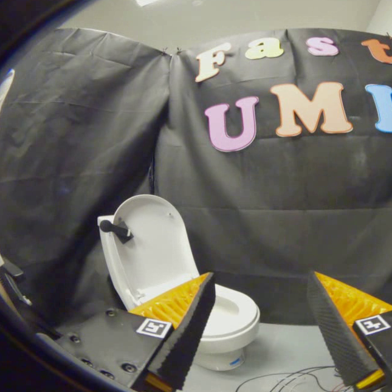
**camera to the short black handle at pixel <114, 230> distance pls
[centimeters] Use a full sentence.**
The short black handle at pixel <114, 230> sits 65.4 centimeters from the camera.

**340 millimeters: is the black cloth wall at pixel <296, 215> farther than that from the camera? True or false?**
True

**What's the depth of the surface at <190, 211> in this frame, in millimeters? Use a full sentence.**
The surface at <190, 211> is at a depth of 1065 millimeters.

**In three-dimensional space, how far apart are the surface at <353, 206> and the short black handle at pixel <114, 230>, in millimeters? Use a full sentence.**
The estimated distance from the short black handle at pixel <114, 230> to the surface at <353, 206> is 919 millimeters.

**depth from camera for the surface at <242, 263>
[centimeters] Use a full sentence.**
The depth of the surface at <242, 263> is 90.2 centimeters.

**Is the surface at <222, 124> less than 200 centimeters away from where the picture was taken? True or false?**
True

